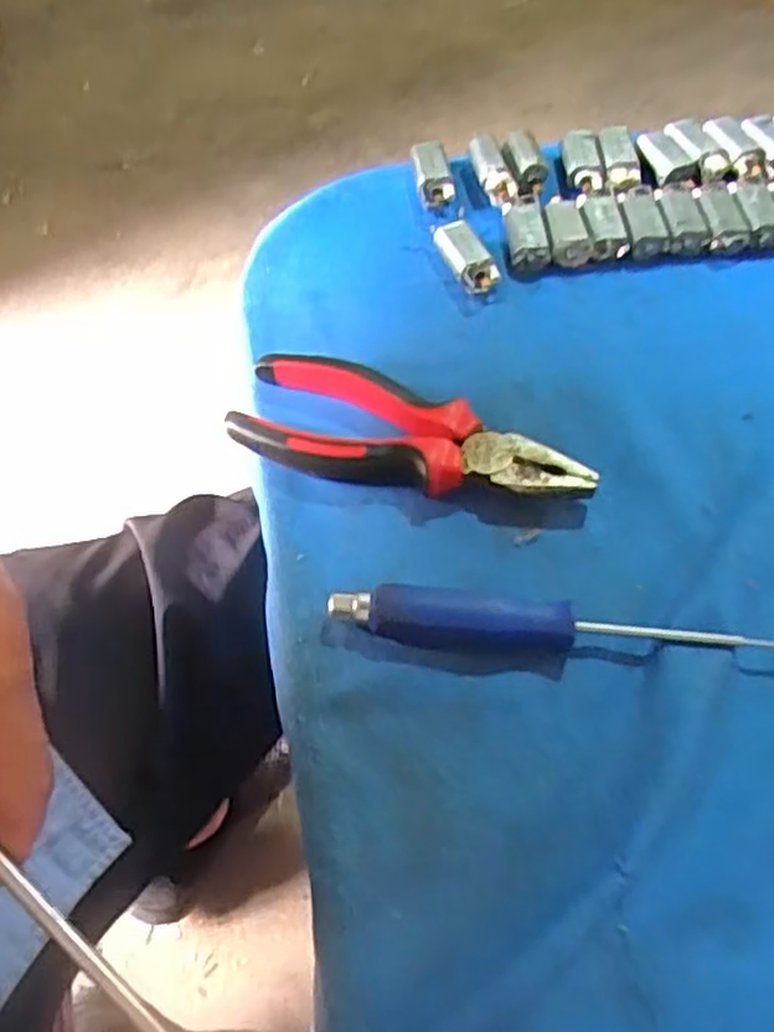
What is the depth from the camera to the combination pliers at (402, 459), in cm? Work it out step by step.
Edges: (255, 373), (598, 487)
Physical size across the line of sight ≈ 15.6 cm
Size in pixels = √((598 - 255)² + (487 - 373)²) = 361 px
Focal length ≈ 830 px
Depth = focal length × physical size / size in pixels = 830 × 15.6 / 361 = 35.9 cm
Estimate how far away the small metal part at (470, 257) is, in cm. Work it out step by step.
Edges: (443, 224), (489, 292)
Physical size across the line of sight ≈ 4.2 cm
Size in pixels = √((489 - 443)² + (292 - 224)²) = 82 px
Depth = focal length × physical size / size in pixels = 830 × 4.2 / 82 = 42.5 cm
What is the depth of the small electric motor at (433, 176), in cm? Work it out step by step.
Edges: (425, 142), (441, 210)
Physical size across the line of sight ≈ 3.9 cm
Size in pixels = √((441 - 425)² + (210 - 142)²) = 70 px
Depth = focal length × physical size / size in pixels = 830 × 3.9 / 70 = 46.2 cm
